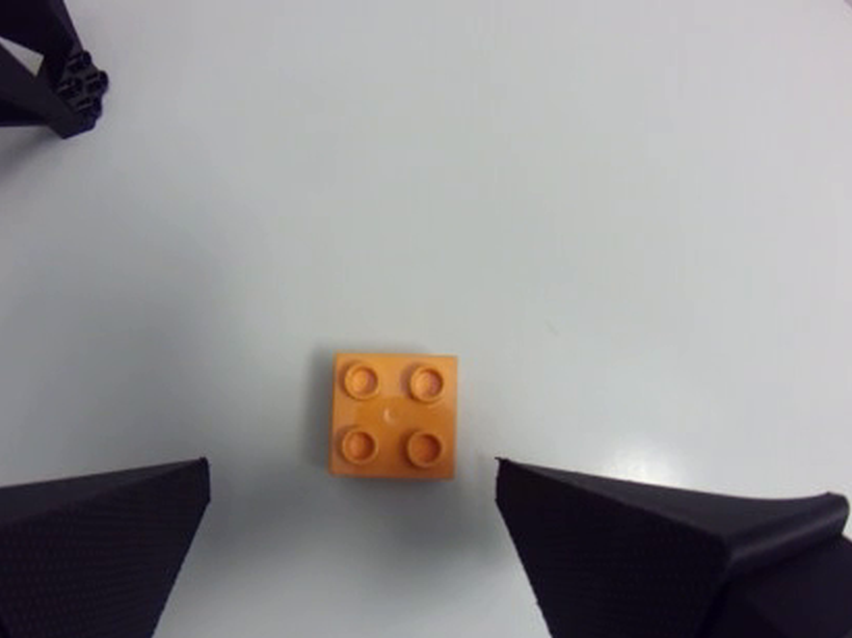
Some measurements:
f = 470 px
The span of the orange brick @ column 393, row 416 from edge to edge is three centimetres.
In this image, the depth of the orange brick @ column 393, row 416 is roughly twelve centimetres.
